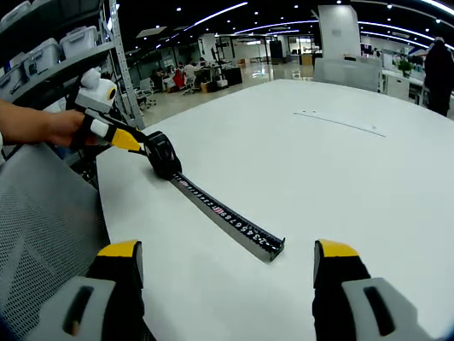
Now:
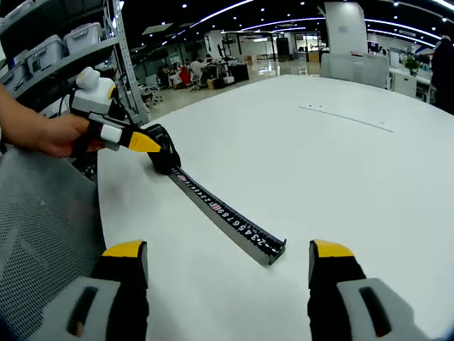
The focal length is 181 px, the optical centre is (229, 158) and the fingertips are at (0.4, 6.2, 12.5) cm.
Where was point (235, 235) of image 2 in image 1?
[237, 236]
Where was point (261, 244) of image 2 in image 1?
[262, 243]
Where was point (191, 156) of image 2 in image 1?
[191, 162]
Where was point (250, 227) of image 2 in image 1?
[251, 228]
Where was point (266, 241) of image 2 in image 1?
[267, 240]
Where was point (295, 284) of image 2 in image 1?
[295, 281]
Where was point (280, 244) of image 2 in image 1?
[279, 243]
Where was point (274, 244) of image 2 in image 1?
[274, 243]
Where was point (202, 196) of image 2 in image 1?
[205, 200]
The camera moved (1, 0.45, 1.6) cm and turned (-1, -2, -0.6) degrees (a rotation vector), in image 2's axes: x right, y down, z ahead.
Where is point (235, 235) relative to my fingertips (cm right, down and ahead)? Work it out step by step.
In image 1: (237, 236)
Lens distortion: small
With the camera's turn undone = (237, 236) rotated by (1, 2, 0.6) degrees = (242, 233)
Disparity in x = 242 − 235 = 7 px, too small to triangulate
Depth ≈ 18.7 cm
Right of the camera ≈ 0.6 cm
Down from the camera ≈ 8.5 cm
From the fingertips = (right, down, depth) − fingertips = (0.6, 8.5, 18.7) − (0.4, 6.2, 12.5) = (0.2, 2.3, 6.2) cm
Would the fingertips close on that exact spot? no
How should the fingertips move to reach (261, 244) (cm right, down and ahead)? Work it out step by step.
In image 1: (262, 243)
Lens distortion: small
With the camera's turn undone = (262, 243) rotated by (1, 2, 0.6) degrees = (267, 240)
Disparity in x = 267 − 261 = 6 px, too small to triangulate
Depth ≈ 16.4 cm
Right of the camera ≈ 3.2 cm
Down from the camera ≈ 8.6 cm
From the fingertips = (right, down, depth) − fingertips = (3.2, 8.6, 16.4) − (0.4, 6.2, 12.5) = (2.8, 2.4, 3.9) cm
Would the fingertips close on that exact spot? no
